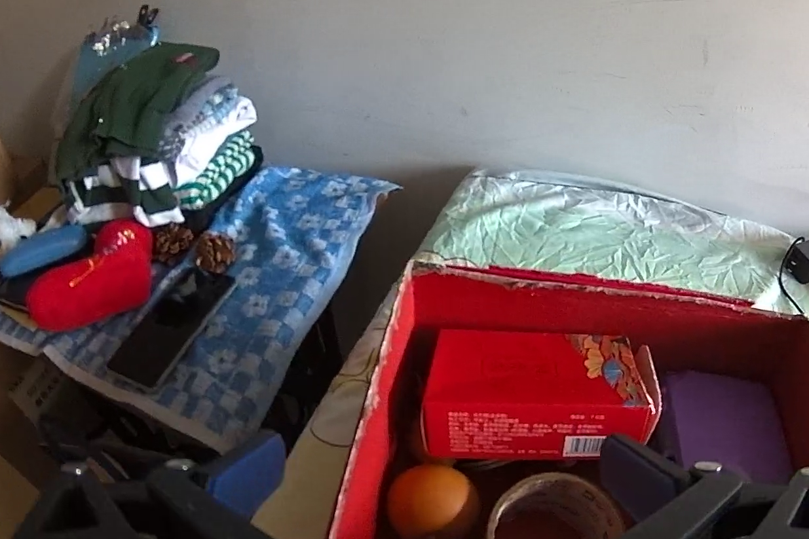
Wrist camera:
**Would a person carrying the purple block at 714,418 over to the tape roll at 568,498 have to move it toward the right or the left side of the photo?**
Left.

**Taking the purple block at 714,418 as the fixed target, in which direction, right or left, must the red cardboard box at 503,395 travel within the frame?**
Right.

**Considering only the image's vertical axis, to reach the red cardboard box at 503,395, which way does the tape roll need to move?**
Up.

